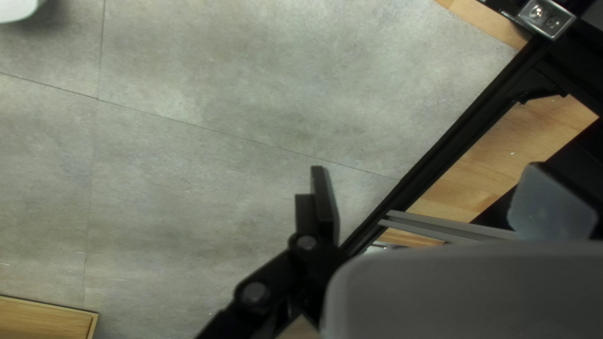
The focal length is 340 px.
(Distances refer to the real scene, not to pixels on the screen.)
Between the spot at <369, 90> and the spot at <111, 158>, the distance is 24 centimeters.
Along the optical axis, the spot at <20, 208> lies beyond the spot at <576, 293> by 27 centimeters.
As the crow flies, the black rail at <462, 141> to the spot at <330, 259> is 28 centimeters.
